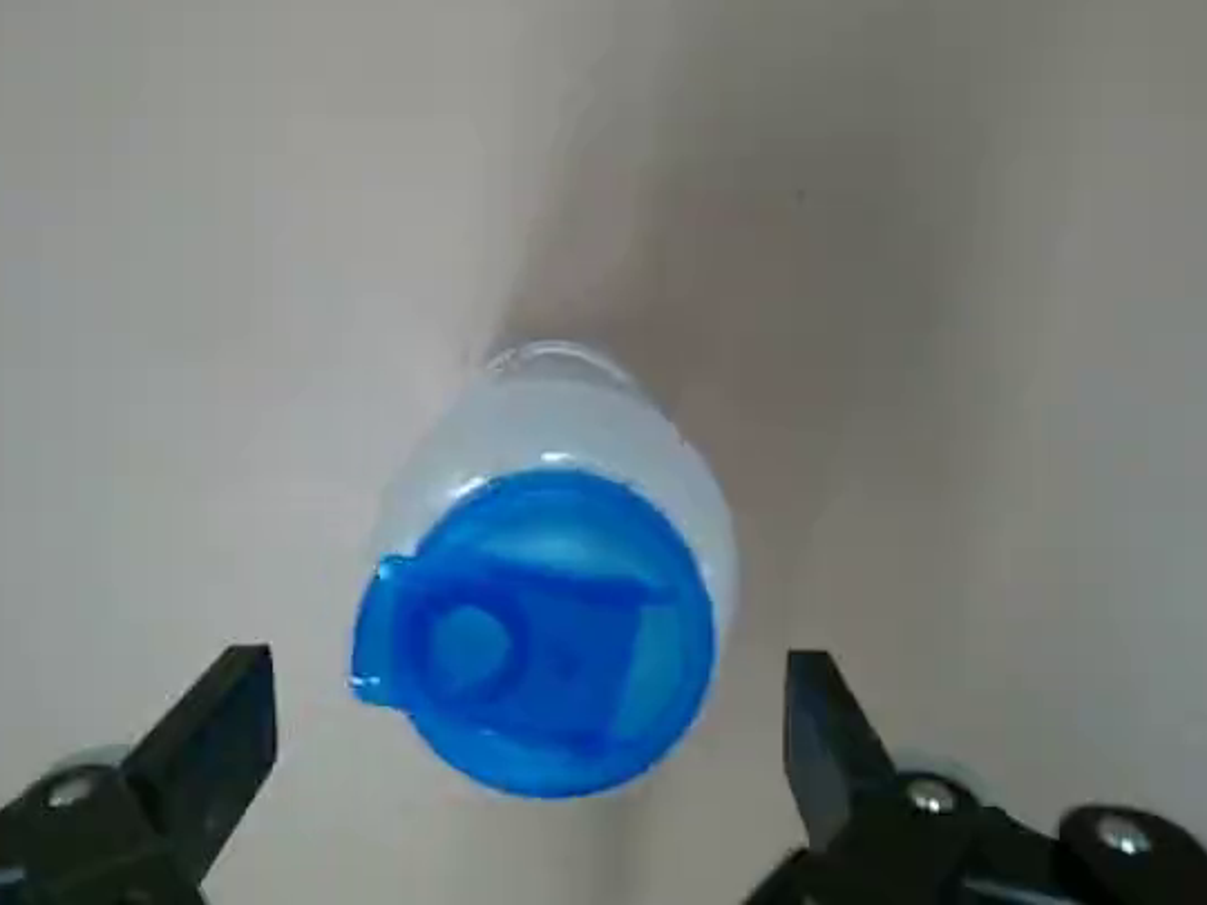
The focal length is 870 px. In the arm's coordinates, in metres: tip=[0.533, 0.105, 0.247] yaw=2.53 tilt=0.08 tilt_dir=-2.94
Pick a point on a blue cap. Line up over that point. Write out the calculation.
Blue cap: at (535, 633)
Spot straight below the gripper: (535, 640)
Error right in the picture: about 0.000 m
Error up in the picture: about 0.001 m
Picture right, in the arm's axes = (cos(yaw), sin(yaw)) = (cos(2.53), sin(2.53)) = (-0.819, 0.574)
Picture up, in the arm's axes = (-sin(yaw), cos(yaw)) = (-0.574, -0.819)
Move = error right * picture right + error up * picture up = 0.000 * (-0.819, 0.574) + 0.001 * (-0.574, -0.819) = (-0.001, -0.001) m
Goal = tip + move = (0.533, 0.105) + (-0.001, -0.001) = (0.532, 0.104) m
Distance to move = sqrt((-0.001)^2 + (-0.001)^2) = 0.001 m
Lined up to begin with (within 0.02 m)? 0.001 < 0.02, so yes
